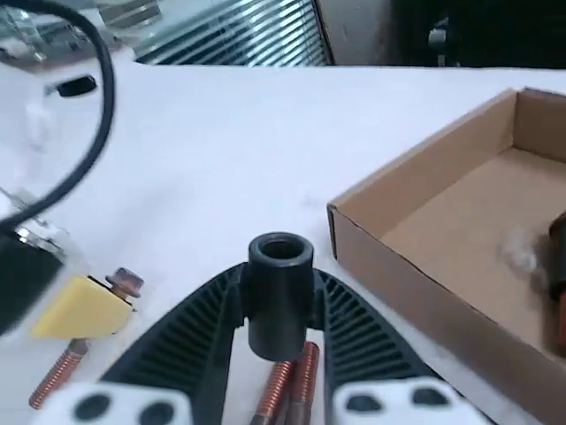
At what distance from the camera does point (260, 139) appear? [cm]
around 37.2 cm
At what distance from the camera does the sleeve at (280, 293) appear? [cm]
around 11.7 cm
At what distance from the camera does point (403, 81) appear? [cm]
around 40.3 cm
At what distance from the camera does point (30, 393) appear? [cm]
around 20.7 cm
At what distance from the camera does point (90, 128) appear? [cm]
around 48.7 cm
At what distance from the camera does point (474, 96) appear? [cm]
around 35.5 cm
